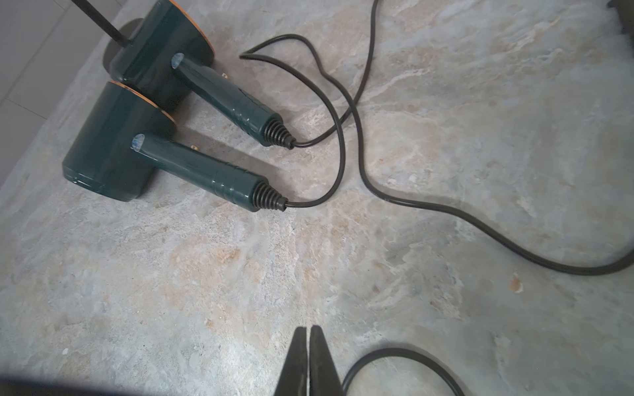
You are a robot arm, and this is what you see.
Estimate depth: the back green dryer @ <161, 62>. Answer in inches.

10.7 in.

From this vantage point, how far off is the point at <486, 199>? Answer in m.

0.164 m.

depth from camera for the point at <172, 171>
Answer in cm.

23.8 cm.

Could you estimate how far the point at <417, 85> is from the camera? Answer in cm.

20.8 cm.

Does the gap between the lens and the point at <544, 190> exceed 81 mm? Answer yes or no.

Yes.

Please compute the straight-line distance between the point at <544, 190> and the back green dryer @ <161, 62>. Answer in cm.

39.6 cm.

